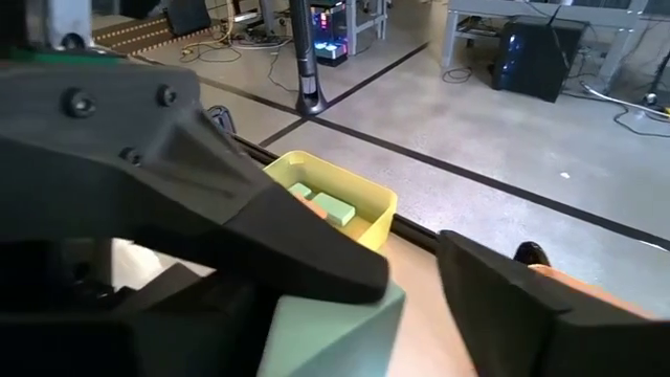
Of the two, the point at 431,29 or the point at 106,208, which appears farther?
the point at 431,29

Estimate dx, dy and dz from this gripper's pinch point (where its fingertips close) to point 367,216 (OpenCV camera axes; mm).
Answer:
(38, 21, 363)

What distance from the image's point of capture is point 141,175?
2.81 inches

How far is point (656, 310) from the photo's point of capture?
1.22 m

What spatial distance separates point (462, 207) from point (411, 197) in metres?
0.25

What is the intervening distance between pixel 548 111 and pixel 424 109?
0.83m

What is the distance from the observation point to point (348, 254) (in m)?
0.08

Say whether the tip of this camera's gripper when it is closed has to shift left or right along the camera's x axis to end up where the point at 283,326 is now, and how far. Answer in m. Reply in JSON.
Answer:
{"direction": "left", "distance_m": 0.021}

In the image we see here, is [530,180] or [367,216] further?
[530,180]

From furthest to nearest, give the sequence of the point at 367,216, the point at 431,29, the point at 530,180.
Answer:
the point at 431,29
the point at 530,180
the point at 367,216

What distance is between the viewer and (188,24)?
407.7cm

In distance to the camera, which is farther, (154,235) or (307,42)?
(307,42)

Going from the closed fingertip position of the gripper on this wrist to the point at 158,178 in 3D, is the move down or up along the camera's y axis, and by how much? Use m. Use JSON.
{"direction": "up", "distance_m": 0.020}

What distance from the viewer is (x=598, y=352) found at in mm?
48

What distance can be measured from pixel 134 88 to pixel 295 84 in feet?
9.86

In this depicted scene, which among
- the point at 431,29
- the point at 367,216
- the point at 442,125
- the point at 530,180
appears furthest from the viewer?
the point at 431,29

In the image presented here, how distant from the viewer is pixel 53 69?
0.06m

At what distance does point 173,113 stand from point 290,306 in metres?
0.06

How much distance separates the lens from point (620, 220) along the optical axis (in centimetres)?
154.7

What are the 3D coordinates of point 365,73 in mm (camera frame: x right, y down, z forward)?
(298, -1013, 3036)

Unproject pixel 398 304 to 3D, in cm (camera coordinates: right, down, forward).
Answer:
(1.6, 2.8, 8.1)

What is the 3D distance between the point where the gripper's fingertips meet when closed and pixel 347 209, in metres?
0.37

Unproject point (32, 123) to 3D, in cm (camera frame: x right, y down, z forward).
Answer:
(-5.5, -1.2, 6.2)

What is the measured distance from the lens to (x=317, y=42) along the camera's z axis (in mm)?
3171

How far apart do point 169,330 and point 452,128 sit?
2401mm

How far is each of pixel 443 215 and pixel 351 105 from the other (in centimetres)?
127.1

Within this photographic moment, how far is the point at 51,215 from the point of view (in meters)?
0.07
